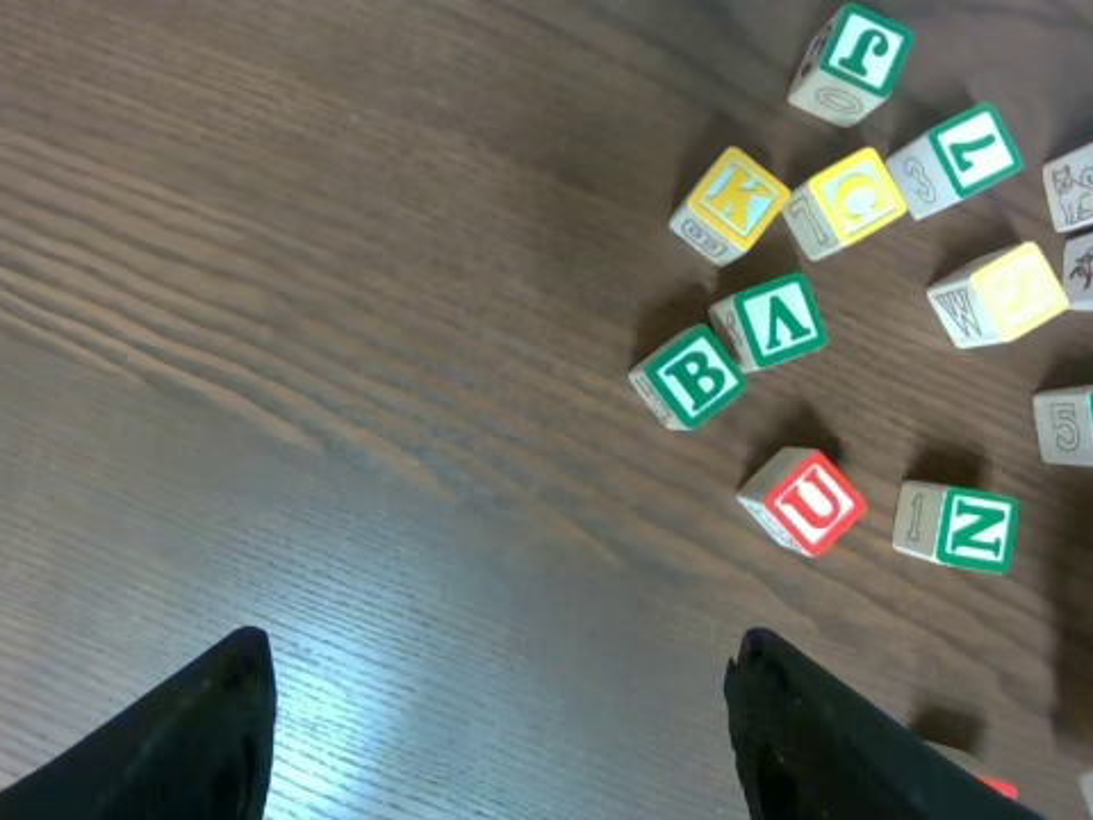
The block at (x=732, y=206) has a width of 4cm.
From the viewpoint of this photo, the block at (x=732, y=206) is 28cm away.
